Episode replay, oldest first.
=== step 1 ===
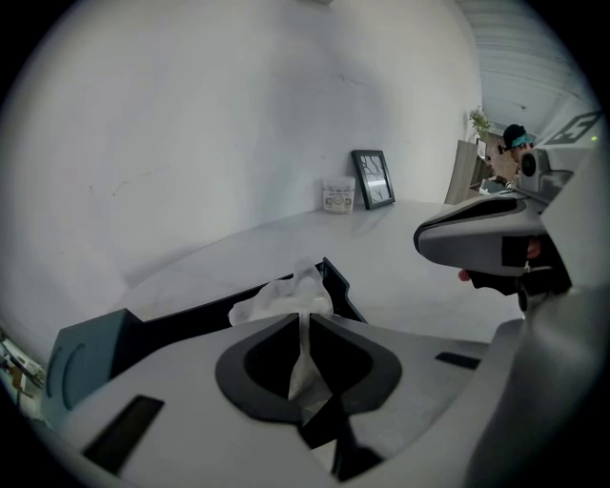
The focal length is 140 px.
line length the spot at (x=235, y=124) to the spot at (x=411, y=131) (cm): 54.0
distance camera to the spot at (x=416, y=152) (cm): 40.6
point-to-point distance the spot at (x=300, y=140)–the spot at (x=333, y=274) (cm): 27.3
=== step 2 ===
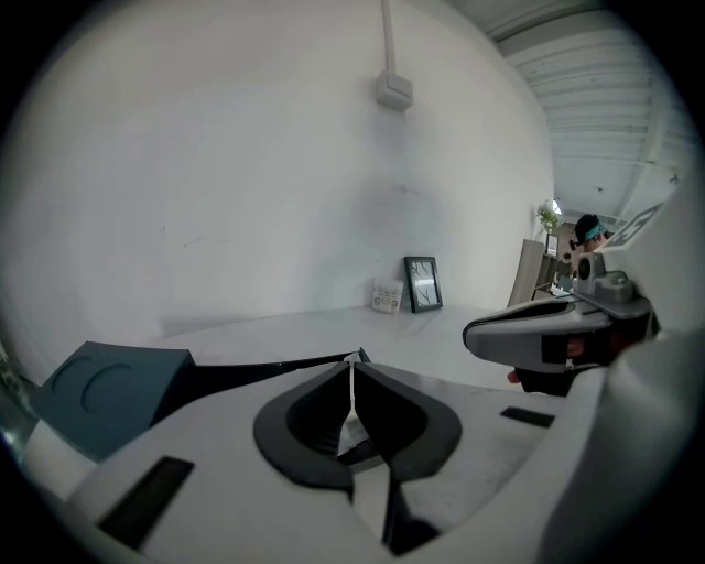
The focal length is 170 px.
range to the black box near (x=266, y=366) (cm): 17.6
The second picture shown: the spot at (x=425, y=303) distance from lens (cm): 44.0
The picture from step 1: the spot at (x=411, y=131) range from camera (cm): 35.0
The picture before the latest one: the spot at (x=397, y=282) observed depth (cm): 17.0
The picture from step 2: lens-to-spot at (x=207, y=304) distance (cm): 30.7
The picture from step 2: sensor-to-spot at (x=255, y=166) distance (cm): 26.6
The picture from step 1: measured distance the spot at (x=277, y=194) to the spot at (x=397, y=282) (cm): 27.5
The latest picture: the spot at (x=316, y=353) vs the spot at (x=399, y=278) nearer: spot at (x=316, y=353)
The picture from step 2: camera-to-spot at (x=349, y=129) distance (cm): 30.0
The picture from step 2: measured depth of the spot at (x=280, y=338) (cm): 29.6
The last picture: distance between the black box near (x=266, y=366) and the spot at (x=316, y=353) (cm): 10.4
